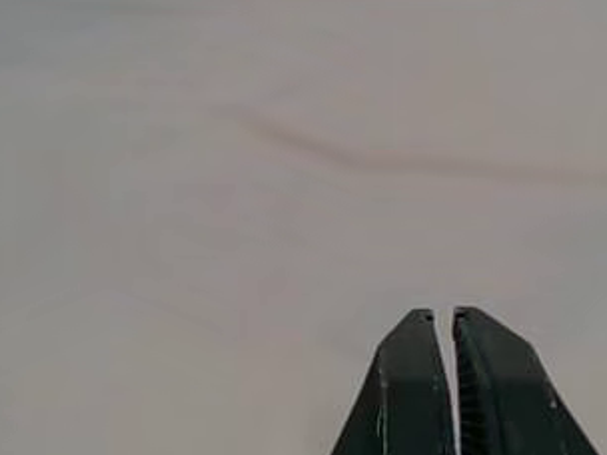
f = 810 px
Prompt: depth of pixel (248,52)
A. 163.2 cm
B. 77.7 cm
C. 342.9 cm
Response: B

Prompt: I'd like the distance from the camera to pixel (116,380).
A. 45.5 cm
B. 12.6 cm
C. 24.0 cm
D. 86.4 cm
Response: A

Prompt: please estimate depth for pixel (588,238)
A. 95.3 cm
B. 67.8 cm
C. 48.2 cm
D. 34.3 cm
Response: C

